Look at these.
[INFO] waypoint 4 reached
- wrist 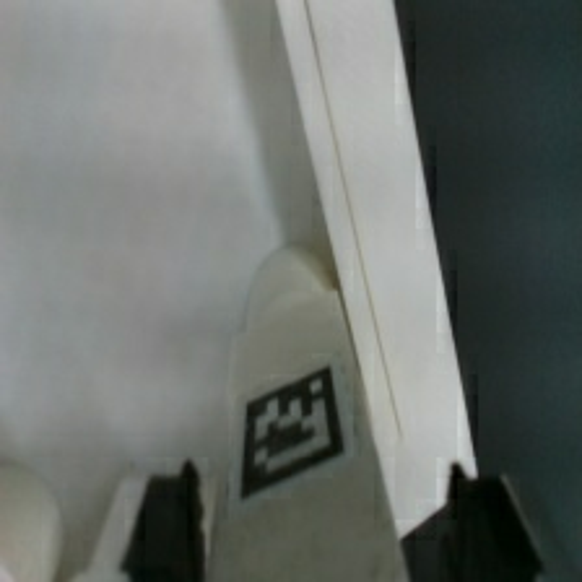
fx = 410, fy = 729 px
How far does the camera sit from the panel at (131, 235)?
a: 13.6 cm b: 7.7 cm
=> a
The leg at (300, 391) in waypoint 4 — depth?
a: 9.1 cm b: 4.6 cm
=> a
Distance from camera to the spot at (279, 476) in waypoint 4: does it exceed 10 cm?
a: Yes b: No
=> b
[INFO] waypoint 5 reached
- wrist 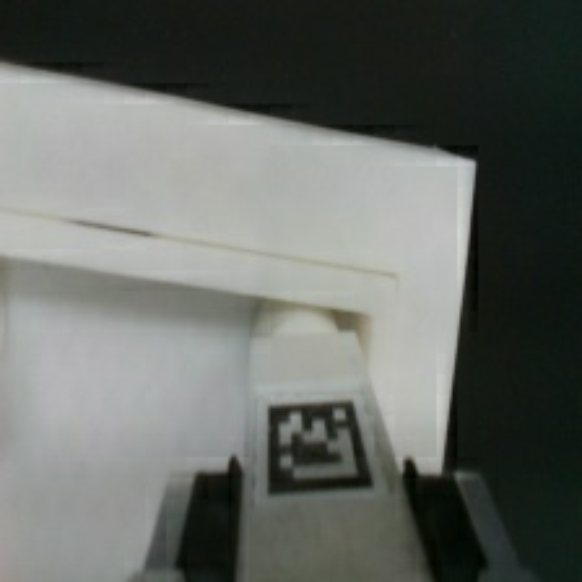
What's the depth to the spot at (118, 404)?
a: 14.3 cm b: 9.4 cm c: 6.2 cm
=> a
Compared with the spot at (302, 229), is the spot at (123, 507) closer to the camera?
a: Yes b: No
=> b
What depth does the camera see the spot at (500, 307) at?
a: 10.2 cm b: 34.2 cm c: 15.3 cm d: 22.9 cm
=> c
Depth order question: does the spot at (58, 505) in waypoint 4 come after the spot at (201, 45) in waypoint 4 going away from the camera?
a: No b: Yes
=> b
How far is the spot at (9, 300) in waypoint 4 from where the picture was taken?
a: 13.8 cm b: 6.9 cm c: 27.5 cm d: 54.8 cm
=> a
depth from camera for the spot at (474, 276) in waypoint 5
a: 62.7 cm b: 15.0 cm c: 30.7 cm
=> b
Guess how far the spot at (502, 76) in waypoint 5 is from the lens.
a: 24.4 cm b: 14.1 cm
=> b
